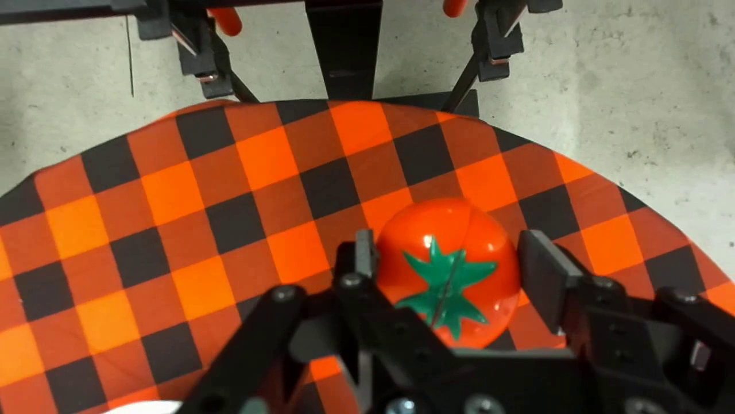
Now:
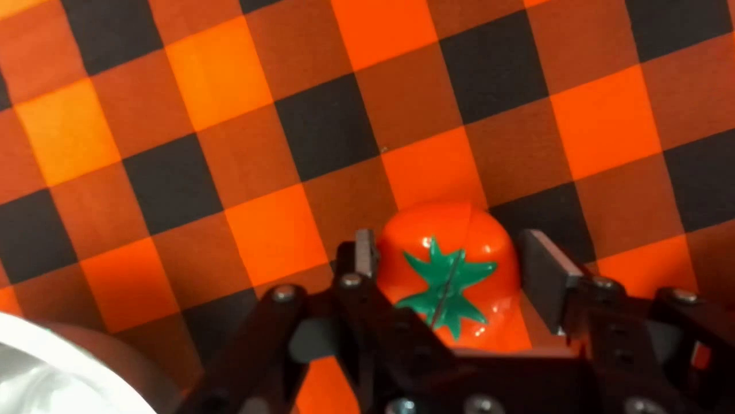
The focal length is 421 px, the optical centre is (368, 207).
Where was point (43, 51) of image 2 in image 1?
[195, 240]
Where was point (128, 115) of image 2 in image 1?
[244, 277]
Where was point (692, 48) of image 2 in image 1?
[566, 235]
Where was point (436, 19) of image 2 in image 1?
hidden
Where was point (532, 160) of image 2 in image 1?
hidden
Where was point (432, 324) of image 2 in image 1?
moved
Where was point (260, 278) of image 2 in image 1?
[323, 375]
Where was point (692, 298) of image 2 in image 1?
on the gripper
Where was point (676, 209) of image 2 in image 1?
hidden
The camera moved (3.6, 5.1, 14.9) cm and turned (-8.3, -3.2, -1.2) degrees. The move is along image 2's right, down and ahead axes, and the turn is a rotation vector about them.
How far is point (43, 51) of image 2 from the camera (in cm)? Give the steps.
In image 1: (195, 240)
Lens distortion: small
Without the rotation = (195, 240) rotated by (8.3, 3.2, 1.2) degrees = (222, 176)
Disparity in x = 222 - 43 = 179 px
Pixels from centre = 222 - 368 = -146 px
Depth = (focal length · move right - pixels from centre · move ahead) / disparity = (421 · 3.6 - (-146) · 14.9) / 179 = (1515.6 - (-2175.4)) / 179 = 3691 / 179 = 20.6 cm
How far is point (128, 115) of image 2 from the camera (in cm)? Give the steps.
In image 1: (244, 277)
Lens distortion: small
Without the rotation = (244, 277) rotated by (8.3, 3.2, 1.2) degrees = (270, 213)
Disparity in x = 270 - 128 = 142 px
Pixels from centre = 270 - 368 = -98 px
Depth = (focal length · move right - pixels from centre · move ahead) / disparity = (421 · 3.6 - (-98) · 14.9) / 142 = (1515.6 - (-1460.2)) / 142 = 2975.8 / 142 = 21.0 cm
